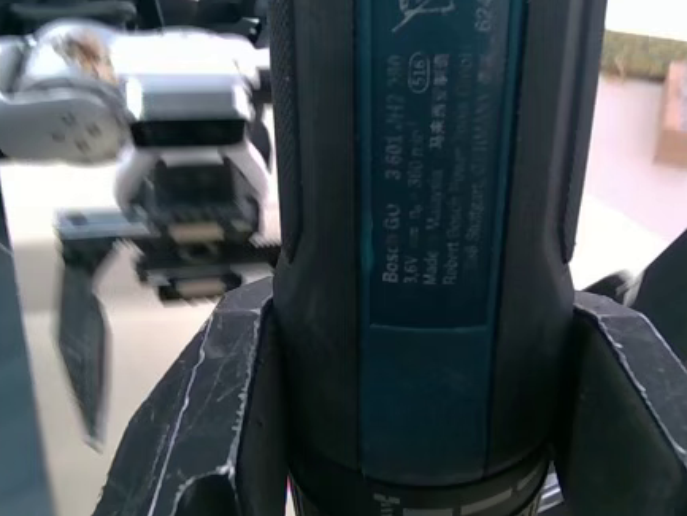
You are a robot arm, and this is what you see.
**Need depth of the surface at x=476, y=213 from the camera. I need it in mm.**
62 mm

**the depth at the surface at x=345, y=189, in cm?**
6.3 cm

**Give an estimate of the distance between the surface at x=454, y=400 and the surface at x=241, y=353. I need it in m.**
0.024 m

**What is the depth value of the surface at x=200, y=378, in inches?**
2.6 in

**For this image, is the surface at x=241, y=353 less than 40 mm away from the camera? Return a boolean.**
false

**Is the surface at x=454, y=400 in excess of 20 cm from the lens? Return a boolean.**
false

